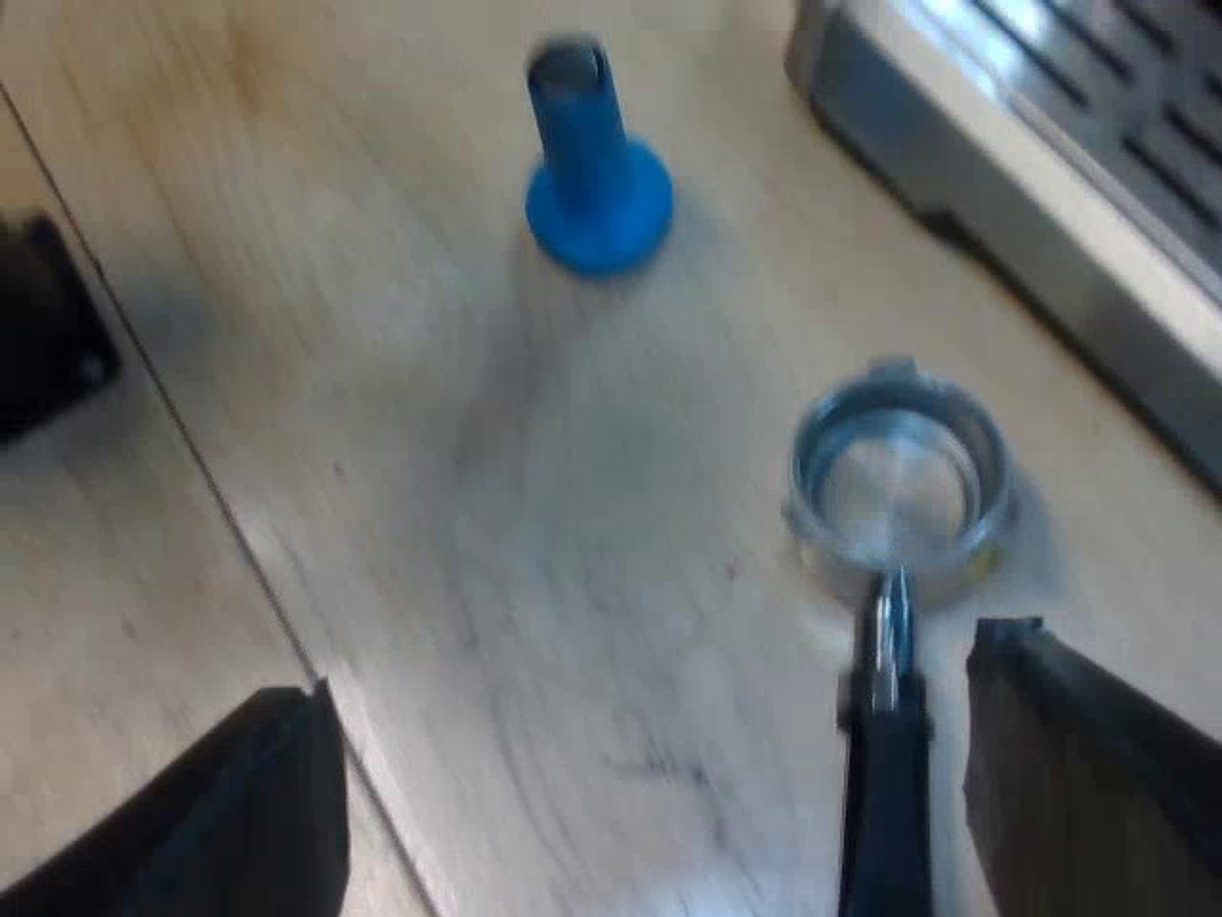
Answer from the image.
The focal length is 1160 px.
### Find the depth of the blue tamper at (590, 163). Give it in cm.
36.3

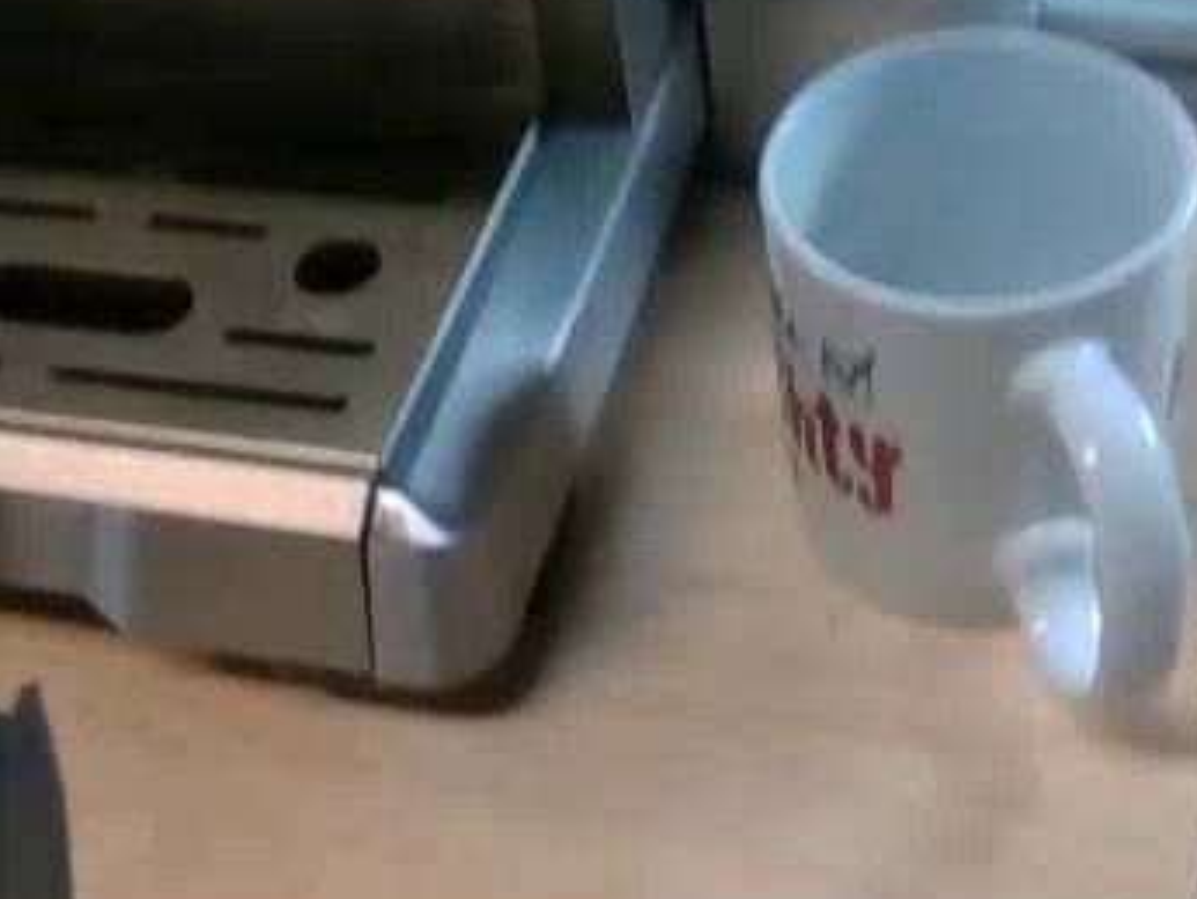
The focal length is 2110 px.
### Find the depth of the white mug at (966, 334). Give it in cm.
37.2

